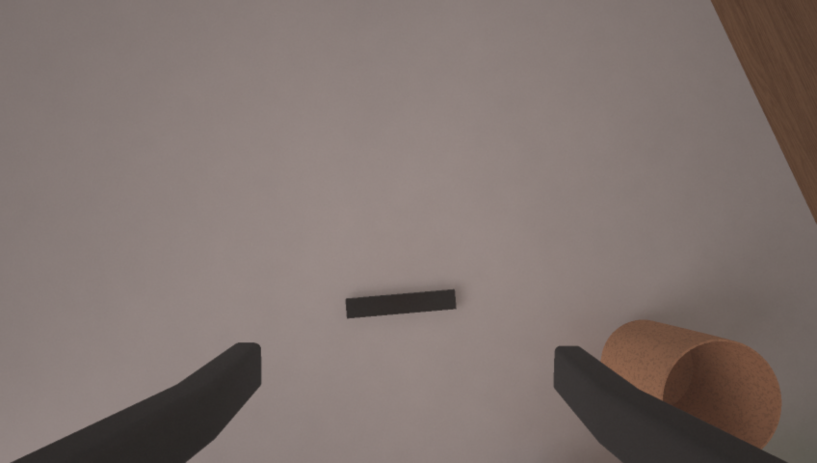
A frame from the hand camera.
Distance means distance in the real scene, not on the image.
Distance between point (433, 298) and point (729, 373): 19.8 cm
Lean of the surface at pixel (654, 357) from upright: 2 degrees
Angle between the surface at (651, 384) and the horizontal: 88 degrees
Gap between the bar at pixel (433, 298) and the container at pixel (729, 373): 11.4 cm
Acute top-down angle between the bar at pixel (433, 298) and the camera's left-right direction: 5 degrees
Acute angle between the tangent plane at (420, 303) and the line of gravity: 90 degrees
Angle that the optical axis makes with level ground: 88 degrees
